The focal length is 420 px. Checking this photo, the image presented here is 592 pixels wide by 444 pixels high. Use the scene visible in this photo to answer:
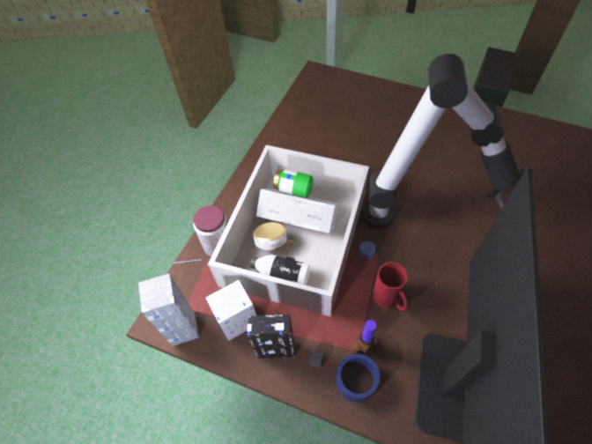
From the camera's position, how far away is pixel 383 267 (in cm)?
99.6

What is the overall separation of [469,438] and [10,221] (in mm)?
2234

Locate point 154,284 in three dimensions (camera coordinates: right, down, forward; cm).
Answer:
(-28.9, 12.9, 88.3)

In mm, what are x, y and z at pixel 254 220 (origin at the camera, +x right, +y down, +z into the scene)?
(-118, -4, 1210)

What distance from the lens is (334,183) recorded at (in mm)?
1240

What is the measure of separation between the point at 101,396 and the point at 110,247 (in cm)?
67.3

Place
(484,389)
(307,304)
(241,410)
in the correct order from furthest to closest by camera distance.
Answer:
1. (241,410)
2. (307,304)
3. (484,389)

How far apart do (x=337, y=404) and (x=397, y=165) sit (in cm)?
55.9

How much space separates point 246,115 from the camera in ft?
8.19

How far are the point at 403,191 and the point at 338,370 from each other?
57.8 cm

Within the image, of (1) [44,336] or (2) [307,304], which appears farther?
(1) [44,336]

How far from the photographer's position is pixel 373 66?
271.0 cm

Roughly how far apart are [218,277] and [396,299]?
1.452 ft

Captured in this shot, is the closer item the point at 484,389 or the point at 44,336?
the point at 484,389

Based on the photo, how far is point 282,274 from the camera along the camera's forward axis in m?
1.05

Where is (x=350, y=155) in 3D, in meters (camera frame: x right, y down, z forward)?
(0.174, -0.213, 1.341)

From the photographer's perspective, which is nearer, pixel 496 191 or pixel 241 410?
pixel 496 191

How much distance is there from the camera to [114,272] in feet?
6.40

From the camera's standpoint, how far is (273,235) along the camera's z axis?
108.7cm

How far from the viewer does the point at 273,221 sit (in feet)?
3.95

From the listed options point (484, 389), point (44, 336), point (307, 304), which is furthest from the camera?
point (44, 336)

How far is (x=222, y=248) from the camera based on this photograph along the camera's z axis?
104.0 cm

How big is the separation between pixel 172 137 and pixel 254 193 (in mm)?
1427
